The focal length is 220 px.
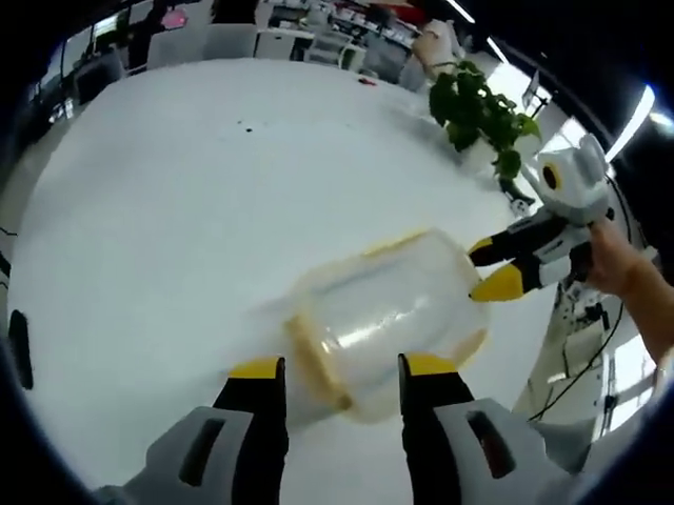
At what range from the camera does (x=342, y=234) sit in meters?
0.252

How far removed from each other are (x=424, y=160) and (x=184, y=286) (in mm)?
498

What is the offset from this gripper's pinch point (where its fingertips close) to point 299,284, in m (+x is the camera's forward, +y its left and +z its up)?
(0.078, 0.037, 0.022)

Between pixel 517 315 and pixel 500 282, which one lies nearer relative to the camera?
pixel 500 282

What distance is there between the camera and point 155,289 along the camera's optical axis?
0.471 ft

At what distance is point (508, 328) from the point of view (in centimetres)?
29.1

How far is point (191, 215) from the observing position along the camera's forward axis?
0.192m

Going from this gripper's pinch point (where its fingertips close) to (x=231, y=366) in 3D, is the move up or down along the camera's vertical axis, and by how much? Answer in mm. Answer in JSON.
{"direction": "down", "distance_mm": 38}

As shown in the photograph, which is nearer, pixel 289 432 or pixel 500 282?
pixel 289 432

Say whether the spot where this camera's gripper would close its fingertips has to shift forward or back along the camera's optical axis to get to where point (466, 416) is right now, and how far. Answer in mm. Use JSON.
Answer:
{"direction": "back", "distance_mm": 74}

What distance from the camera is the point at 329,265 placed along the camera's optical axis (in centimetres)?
22.3

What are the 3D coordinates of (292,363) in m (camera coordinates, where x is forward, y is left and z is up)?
(0.164, 0.041, -0.090)

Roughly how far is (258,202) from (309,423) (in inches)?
8.81

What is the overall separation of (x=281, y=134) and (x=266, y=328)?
0.291 meters

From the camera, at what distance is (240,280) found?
0.183m

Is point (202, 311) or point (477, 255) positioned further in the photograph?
point (477, 255)

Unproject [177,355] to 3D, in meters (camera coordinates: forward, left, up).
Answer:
(0.128, 0.132, -0.081)

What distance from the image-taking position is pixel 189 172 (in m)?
0.215

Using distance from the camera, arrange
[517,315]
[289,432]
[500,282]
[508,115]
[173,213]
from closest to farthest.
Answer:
[289,432] → [500,282] → [173,213] → [517,315] → [508,115]

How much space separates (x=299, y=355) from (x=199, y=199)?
19.1 centimetres

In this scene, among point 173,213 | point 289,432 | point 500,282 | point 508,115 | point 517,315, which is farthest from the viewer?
point 508,115

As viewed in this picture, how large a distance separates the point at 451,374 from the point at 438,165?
505 mm

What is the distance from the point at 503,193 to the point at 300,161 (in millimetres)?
735

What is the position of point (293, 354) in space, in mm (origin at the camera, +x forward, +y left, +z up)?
(169, 41, -83)

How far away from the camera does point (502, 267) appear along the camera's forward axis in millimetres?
159

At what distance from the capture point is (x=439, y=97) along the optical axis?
45.6 cm

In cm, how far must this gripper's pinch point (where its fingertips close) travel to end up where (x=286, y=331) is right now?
7.0
